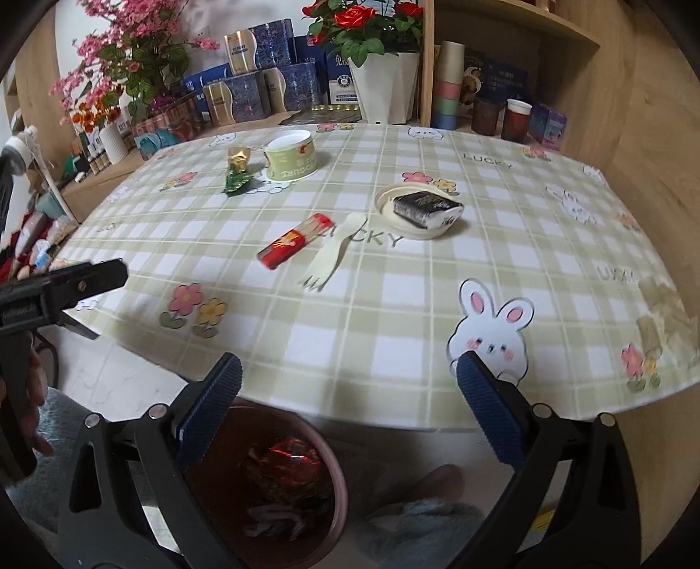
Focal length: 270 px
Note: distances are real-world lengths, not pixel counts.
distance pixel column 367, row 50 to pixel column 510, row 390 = 22.0 inches.
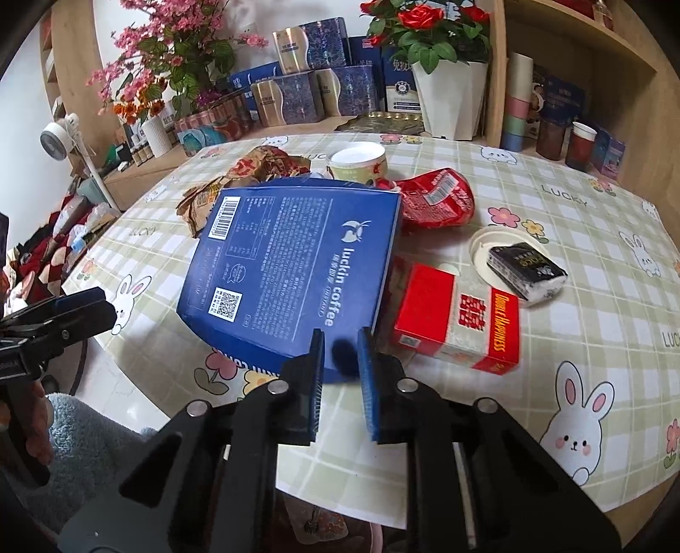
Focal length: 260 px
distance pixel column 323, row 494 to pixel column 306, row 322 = 4.3 inches.
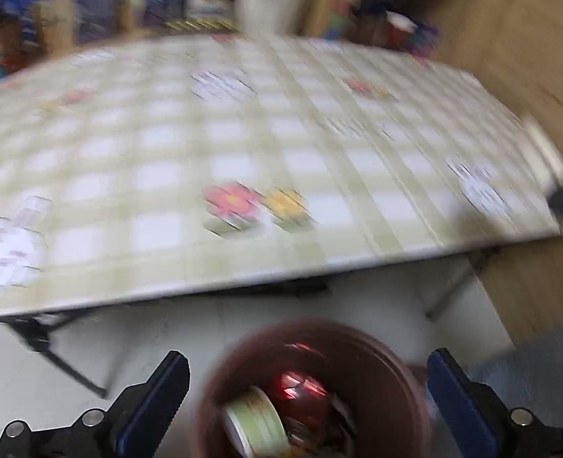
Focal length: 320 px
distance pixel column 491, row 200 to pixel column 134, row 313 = 28.6 inches.
